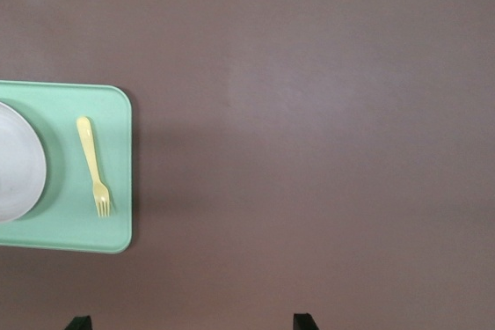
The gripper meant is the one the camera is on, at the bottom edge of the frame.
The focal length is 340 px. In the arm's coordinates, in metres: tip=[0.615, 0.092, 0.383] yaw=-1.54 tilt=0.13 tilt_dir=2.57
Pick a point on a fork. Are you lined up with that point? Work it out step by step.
Fork: at (101, 194)
Spot straight below the gripper: (224, 179)
Error right in the picture ≈ -0.196 m
Error up in the picture ≈ -0.022 m
Picture right, in the arm's axes = (cos(yaw), sin(yaw)) = (cos(-1.54), sin(-1.54)) = (0.031, -1.000)
Picture up, in the arm's axes = (-sin(yaw), cos(yaw)) = (1.000, 0.031)
Move = error right · picture right + error up · picture up = -0.196 · (0.031, -1.000) + (-0.022) · (1.000, 0.031) = (-0.028, 0.195) m
New position = tip + move = (0.615, 0.092) + (-0.028, 0.195) = (0.587, 0.287) m
Distance to move = √((-0.028)² + 0.195²) = 0.197 m
Lined up (within 0.02 m)? 0.197 ≥ 0.02, so no
